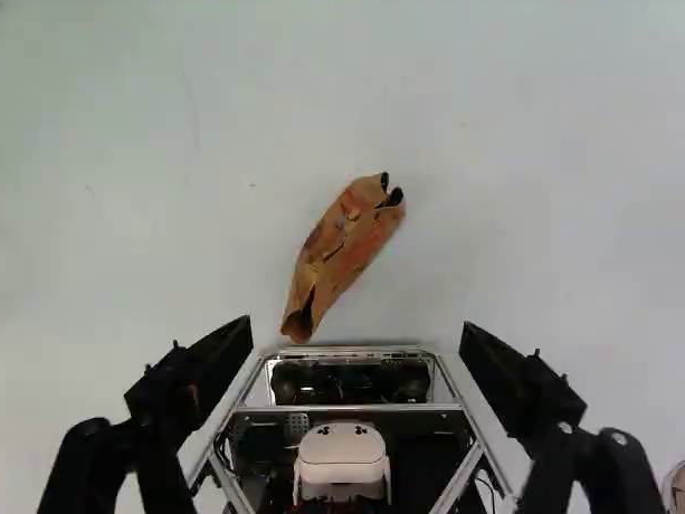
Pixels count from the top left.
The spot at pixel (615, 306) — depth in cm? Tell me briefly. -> Depth: 81.0 centimeters.
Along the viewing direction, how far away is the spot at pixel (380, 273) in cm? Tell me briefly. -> Depth: 82.1 centimeters.
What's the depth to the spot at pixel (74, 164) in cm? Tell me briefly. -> The spot at pixel (74, 164) sits about 79.1 centimeters away.
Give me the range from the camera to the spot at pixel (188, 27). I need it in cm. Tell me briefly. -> 70.3 centimeters, roughly.
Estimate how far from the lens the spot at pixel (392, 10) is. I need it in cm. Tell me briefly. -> Roughly 67.6 centimeters.
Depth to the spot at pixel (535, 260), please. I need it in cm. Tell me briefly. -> Around 79.3 centimeters.
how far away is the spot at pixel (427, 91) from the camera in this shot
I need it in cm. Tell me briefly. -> That's 71.2 centimeters.
